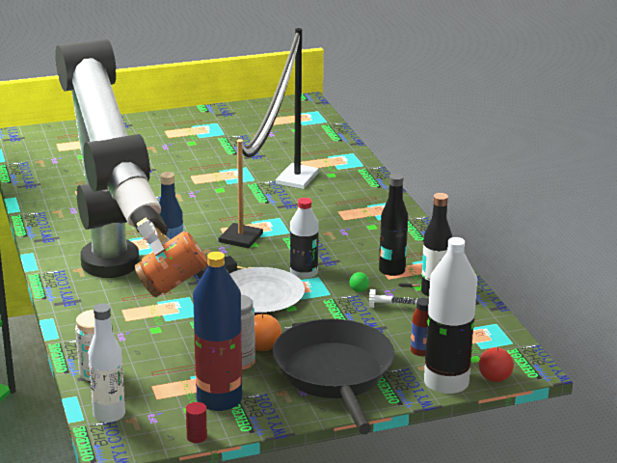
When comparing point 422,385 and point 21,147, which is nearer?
point 422,385

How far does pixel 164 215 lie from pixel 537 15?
383.7cm

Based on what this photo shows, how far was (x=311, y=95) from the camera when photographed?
3920mm

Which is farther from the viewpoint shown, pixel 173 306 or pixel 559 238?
pixel 559 238

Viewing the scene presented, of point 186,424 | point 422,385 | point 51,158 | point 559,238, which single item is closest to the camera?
point 186,424

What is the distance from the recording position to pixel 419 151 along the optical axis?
501.3 cm

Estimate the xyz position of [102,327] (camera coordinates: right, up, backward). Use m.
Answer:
(-0.371, -0.173, -2.433)

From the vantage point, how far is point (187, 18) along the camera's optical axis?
20.596 feet

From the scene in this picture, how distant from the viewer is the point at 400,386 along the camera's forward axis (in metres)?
2.627

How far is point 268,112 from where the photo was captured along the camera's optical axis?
3160 millimetres

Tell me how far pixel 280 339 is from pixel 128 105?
1.300m

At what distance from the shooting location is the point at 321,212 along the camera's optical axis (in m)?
3.268

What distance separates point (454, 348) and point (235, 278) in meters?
0.606

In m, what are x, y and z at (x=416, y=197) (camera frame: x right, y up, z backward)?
(0.376, 0.119, -4.684)

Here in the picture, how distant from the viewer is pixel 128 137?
265.9 centimetres

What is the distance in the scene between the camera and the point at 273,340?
2.698 m

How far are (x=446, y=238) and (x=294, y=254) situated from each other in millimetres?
343

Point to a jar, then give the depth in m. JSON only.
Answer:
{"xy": [171, 264], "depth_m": 2.506}
